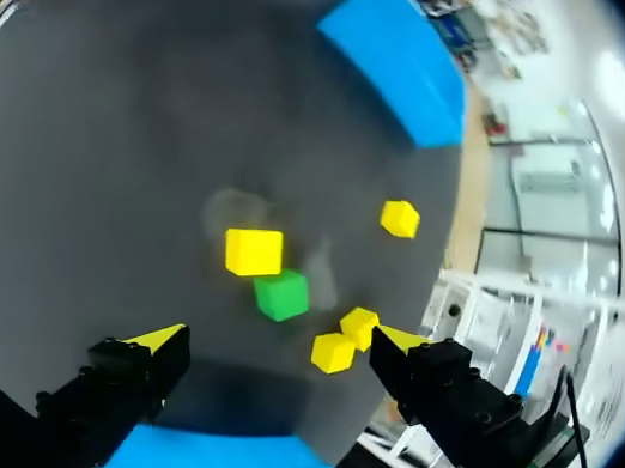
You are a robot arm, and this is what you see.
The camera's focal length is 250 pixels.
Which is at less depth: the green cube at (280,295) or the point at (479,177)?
The green cube at (280,295)
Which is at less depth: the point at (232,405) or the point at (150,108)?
The point at (150,108)
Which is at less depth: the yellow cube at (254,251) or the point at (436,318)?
The yellow cube at (254,251)
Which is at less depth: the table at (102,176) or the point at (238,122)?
The table at (102,176)
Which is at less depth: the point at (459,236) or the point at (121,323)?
The point at (121,323)
